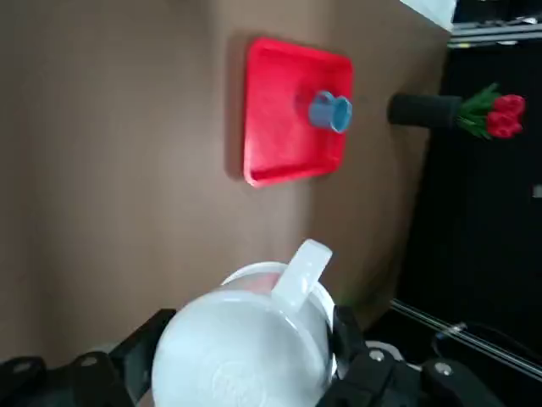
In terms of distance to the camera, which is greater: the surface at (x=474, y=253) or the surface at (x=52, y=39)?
The surface at (x=474, y=253)
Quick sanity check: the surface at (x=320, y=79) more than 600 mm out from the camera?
Yes
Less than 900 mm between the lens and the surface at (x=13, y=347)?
Yes
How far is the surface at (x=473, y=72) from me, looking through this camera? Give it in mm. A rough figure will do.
~1224 mm
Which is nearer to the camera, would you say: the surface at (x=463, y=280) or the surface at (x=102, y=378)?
The surface at (x=102, y=378)
